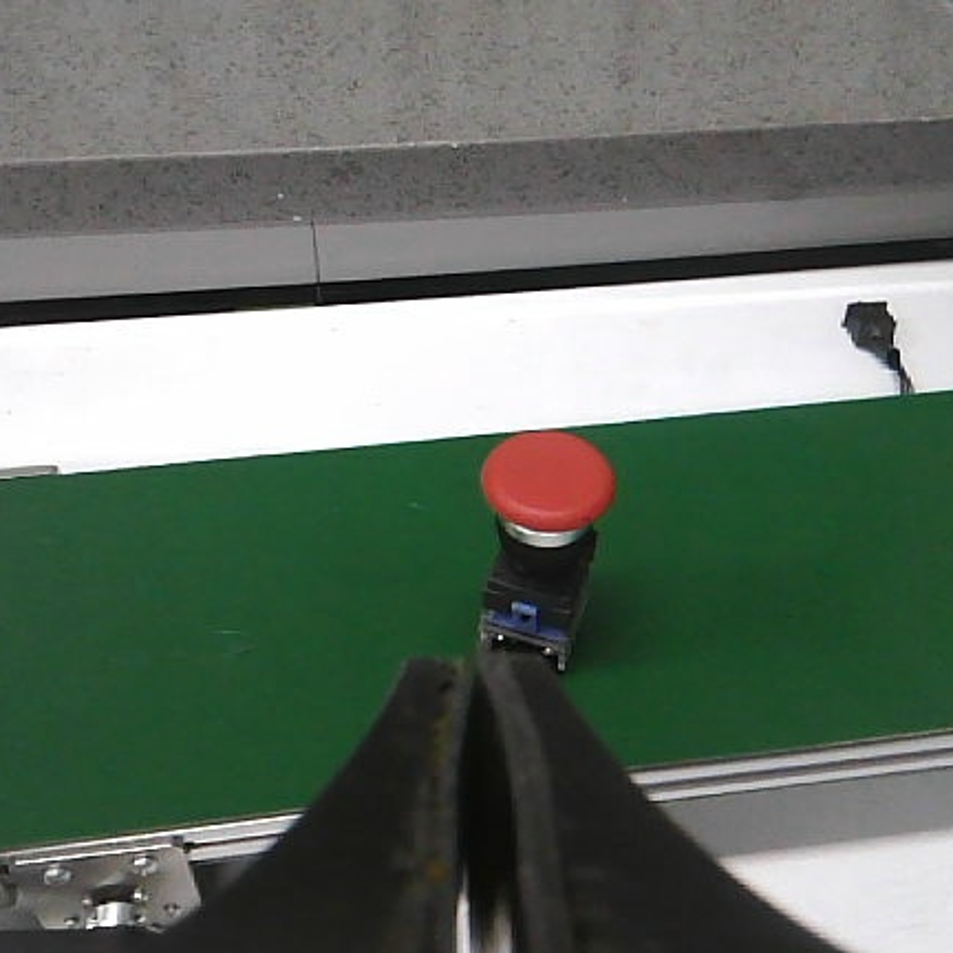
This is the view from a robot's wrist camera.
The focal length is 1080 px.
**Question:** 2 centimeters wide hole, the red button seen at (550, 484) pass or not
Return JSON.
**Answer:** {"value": false}

